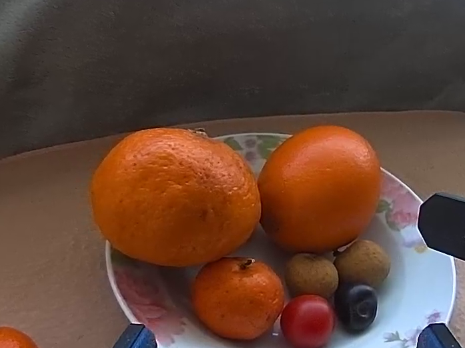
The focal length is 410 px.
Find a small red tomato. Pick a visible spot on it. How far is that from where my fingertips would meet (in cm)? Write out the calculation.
Where the fingertips would meet: pixel (286, 326), depth ≈ 13.1 cm
Small red tomato: pixel (307, 319), depth ≈ 17.9 cm
Forward = object depth - fingertip depth = 17.9 - 13.1 = 4.8 cm
Right of the fingertips ≈ 0.9 cm
Down from the fingertips ≈ 1.0 cm
Distance = sqrt(forward^2 + right^2 + down^2) = sqrt(4.8^2 + 0.9^2 + 1.0^2) = 5.0 cm
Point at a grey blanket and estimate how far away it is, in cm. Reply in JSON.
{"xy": [122, 3], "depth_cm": 19.4}
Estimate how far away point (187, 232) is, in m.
0.152
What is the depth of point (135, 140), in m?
0.155
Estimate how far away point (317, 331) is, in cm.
17.8
